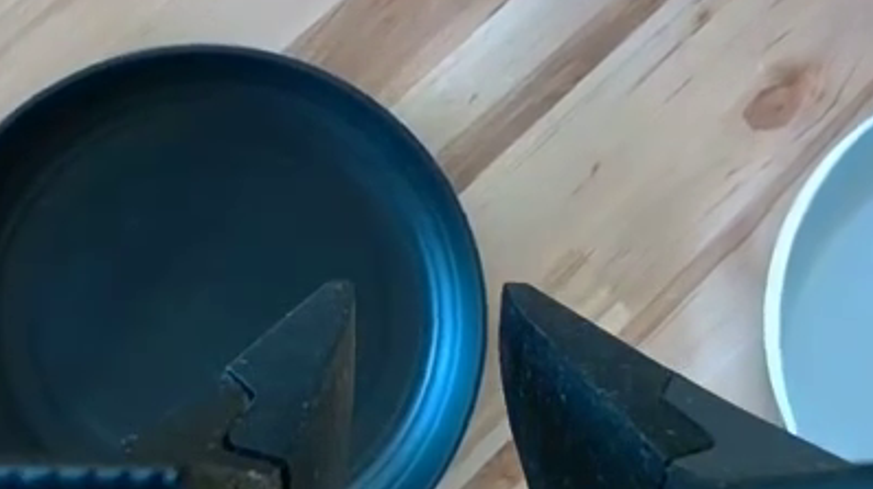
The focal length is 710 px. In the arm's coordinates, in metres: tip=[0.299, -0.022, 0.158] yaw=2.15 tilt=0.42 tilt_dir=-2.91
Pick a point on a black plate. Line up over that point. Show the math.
Black plate: pixel (202, 183)
Going straight down, the gripper lands at: (335, 262)
Error right in the image ≈ -0.050 m
Error up in the image ≈ 0.030 m
Image right, in the arm's axes = (cos(yaw), sin(yaw)) = (cos(2.15), sin(2.15)) = (-0.547, 0.837)
Image up, in the arm's axes = (-sin(yaw), cos(yaw)) = (-0.837, -0.547)
Move = error right × image right + error up × image up = -0.050 × (-0.547, 0.837) + 0.030 × (-0.837, -0.547) = (0.002, -0.058) m
Goal = tip + move = (0.299, -0.022) + (0.002, -0.058) = (0.301, -0.080) m
Length of the move = √(0.002² + (-0.058)²) = 0.058 m
Lined up before moving (within 0.02 m)? 0.058 ≥ 0.02, so no
